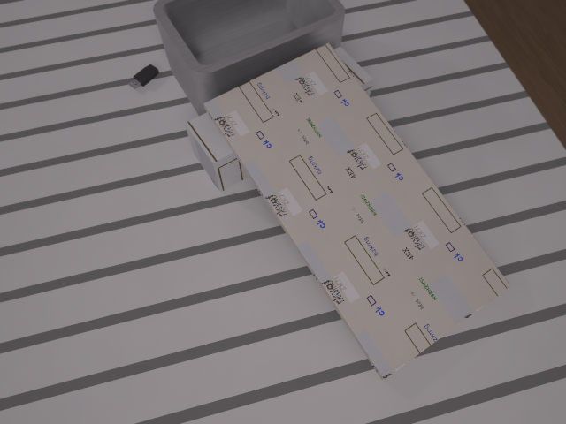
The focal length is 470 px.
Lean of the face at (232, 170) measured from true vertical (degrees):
0
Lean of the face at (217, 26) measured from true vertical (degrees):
0
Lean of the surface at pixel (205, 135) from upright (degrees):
90
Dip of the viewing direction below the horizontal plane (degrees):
62
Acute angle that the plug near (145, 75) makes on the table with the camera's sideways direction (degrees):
51
